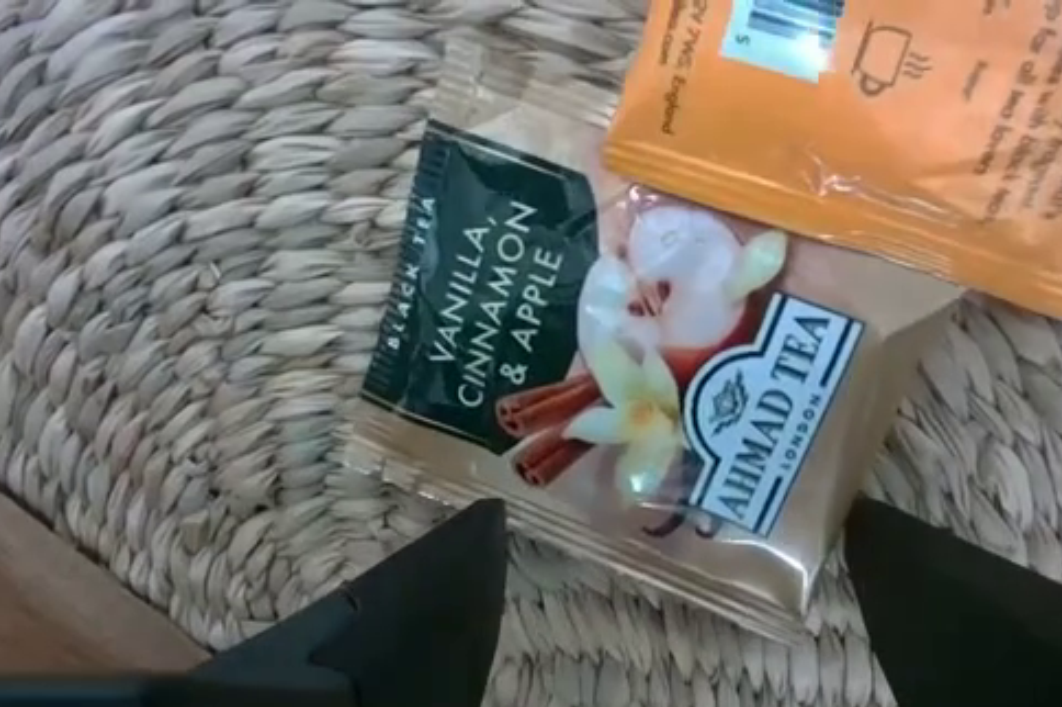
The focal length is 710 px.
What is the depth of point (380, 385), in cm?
11.0
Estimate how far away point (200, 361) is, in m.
0.12
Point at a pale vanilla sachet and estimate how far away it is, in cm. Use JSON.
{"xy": [644, 363], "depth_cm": 9.9}
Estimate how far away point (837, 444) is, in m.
0.10
